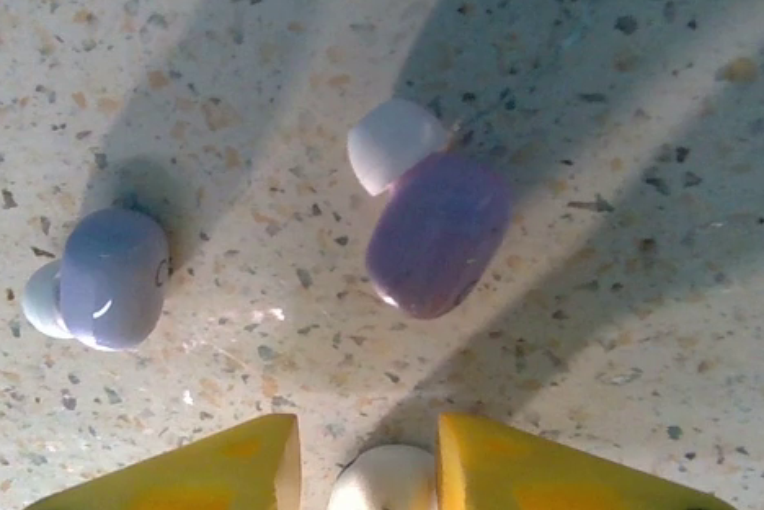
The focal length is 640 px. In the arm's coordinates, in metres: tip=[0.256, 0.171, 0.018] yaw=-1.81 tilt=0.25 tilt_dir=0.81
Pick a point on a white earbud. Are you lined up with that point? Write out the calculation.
White earbud: at (381, 507)
Where the gripper would land: (380, 407)
Gap right in the picture ≈ 0.002 m
Gap up in the picture ≈ -0.010 m
Picture right, in the arm's axes = (cos(yaw), sin(yaw)) = (cos(-1.81), sin(-1.81)) = (-0.237, -0.972)
Picture up, in the arm's axes = (-sin(yaw), cos(yaw)) = (0.972, -0.237)
Move = gap right * picture right + gap up * picture up = 0.002 * (-0.237, -0.972) + (-0.010) * (0.972, -0.237) = (-0.010, 0.000) m
Target = tip + move = (0.256, 0.171) + (-0.010, 0.000) = (0.246, 0.171) m
Distance to move = sqrt((-0.010)^2 + 0.000^2) = 0.010 m
Lined up (within 0.02 m)? 0.010 < 0.02, so yes
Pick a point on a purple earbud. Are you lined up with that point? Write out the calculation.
Purple earbud: at (438, 232)
Where the gripper would land: (380, 407)
Gap right in the picture ≈ 0.010 m
Gap up in the picture ≈ 0.036 m
Picture right, in the arm's axes = (cos(yaw), sin(yaw)) = (cos(-1.81), sin(-1.81)) = (-0.237, -0.972)
Picture up, in the arm's axes = (-sin(yaw), cos(yaw)) = (0.972, -0.237)
Move = gap right * picture right + gap up * picture up = 0.010 * (-0.237, -0.972) + 0.036 * (0.972, -0.237) = (0.033, -0.018) m
Target = tip + move = (0.256, 0.171) + (0.033, -0.018) = (0.289, 0.153) m
Distance to move = sqrt(0.033^2 + (-0.018)^2) = 0.038 m
Lined up (within 0.02 m)? 0.038 >= 0.02, so no
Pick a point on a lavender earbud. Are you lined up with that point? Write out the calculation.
Lavender earbud: at (108, 281)
Where the gripper would land: (380, 407)
Gap right in the picture ≈ -0.035 m
Gap up in the picture ≈ 0.025 m
Picture right, in the arm's axes = (cos(yaw), sin(yaw)) = (cos(-1.81), sin(-1.81)) = (-0.237, -0.972)
Picture up, in the arm's axes = (-sin(yaw), cos(yaw)) = (0.972, -0.237)
Move = gap right * picture right + gap up * picture up = -0.035 * (-0.237, -0.972) + 0.025 * (0.972, -0.237) = (0.033, 0.028) m
Target = tip + move = (0.256, 0.171) + (0.033, 0.028) = (0.289, 0.199) m
Distance to move = sqrt(0.033^2 + 0.028^2) = 0.043 m
Lined up (within 0.02 m)? 0.043 >= 0.02, so no
